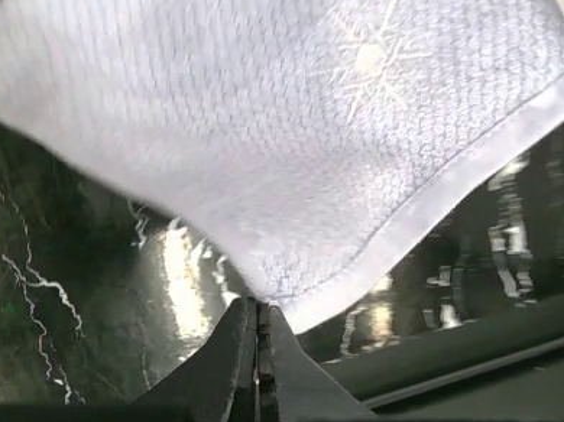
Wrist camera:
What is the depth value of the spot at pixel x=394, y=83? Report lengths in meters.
0.223 m

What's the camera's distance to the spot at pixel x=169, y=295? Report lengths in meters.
0.240 m

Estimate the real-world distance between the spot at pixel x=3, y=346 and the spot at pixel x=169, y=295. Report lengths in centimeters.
6.9 cm

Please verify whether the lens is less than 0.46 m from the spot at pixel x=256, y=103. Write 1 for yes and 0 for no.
1

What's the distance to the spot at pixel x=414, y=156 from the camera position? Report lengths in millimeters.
225 mm

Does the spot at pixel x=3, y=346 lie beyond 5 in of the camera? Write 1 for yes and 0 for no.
1

